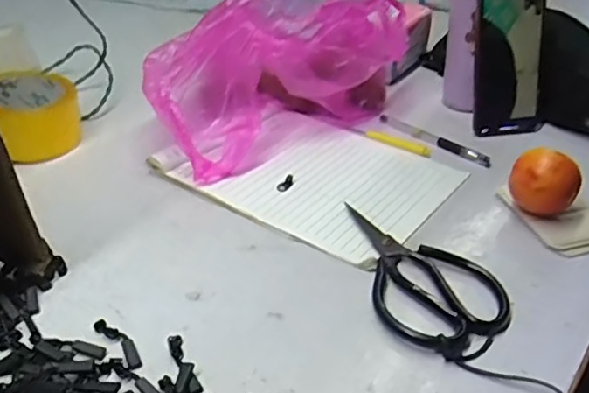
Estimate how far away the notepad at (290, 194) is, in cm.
58.8
